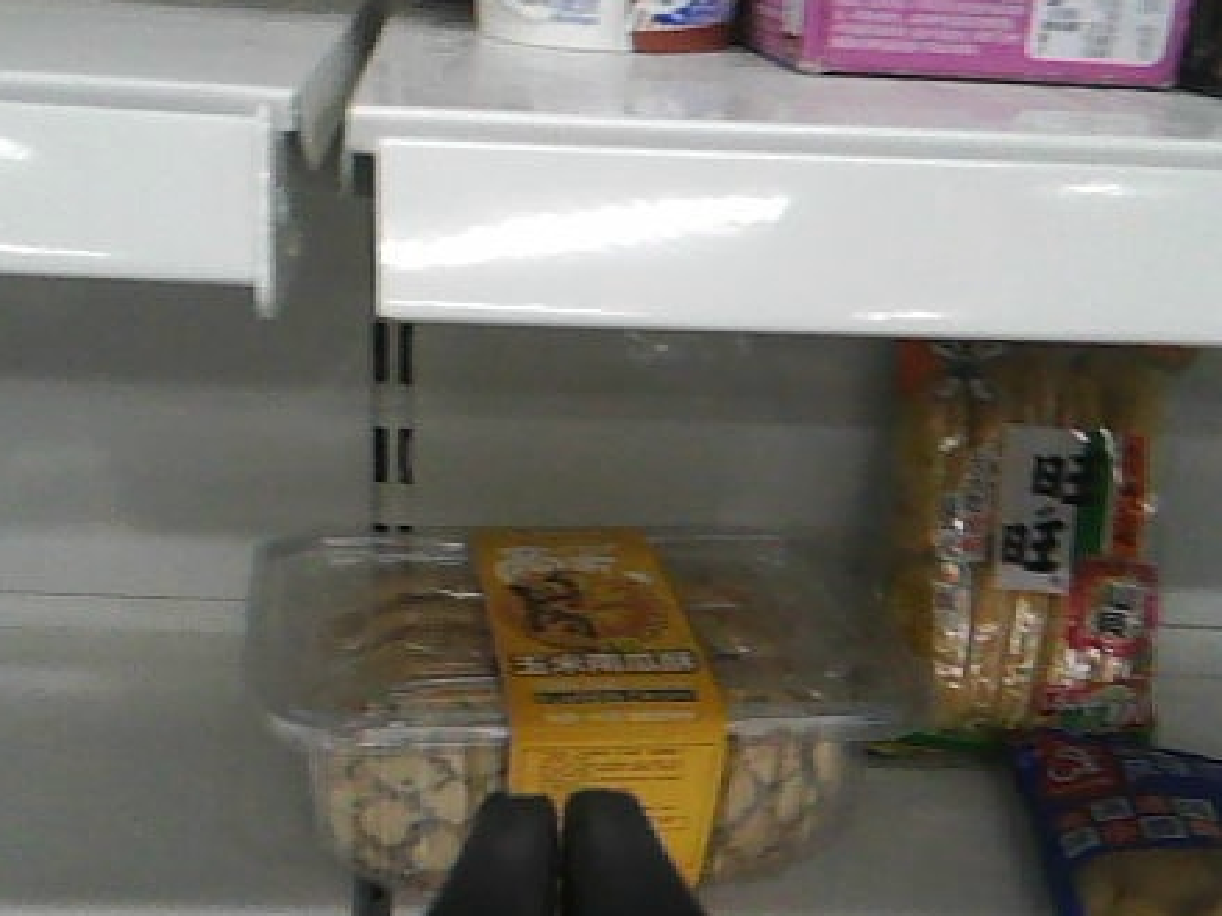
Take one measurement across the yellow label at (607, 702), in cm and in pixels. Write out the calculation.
True size ≈ 7.3 cm
Edges: (510, 719), (716, 684)
Size in the image = √((716 − 510)² + (719 − 684)²) = 209 px
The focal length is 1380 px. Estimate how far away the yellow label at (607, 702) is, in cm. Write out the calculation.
Distance = focal length × true size ÷ size in the image = 1380 × 7.3 ÷ 209 = 48.2 cm
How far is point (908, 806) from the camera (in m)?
0.570
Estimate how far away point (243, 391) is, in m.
0.618
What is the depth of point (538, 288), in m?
0.219
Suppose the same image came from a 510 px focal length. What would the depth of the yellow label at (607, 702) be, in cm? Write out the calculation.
Distance = focal length × true size ÷ size in the image = 510 × 7.3 ÷ 209 = 17.8 cm
